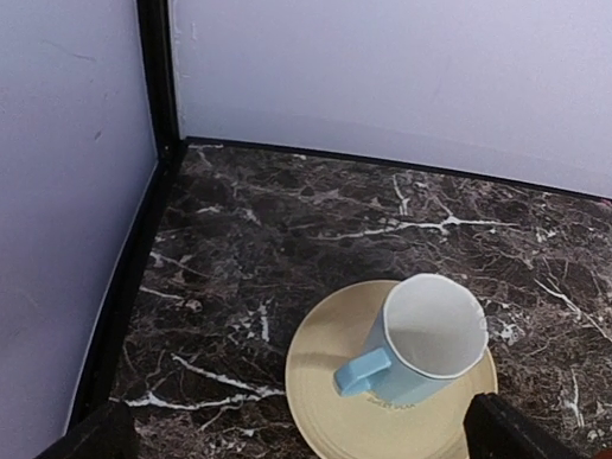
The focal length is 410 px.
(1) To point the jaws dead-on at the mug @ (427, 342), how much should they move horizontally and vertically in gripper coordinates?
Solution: 4.4 inches right; 5.7 inches down
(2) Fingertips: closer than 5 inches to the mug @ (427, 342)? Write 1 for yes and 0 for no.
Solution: 0
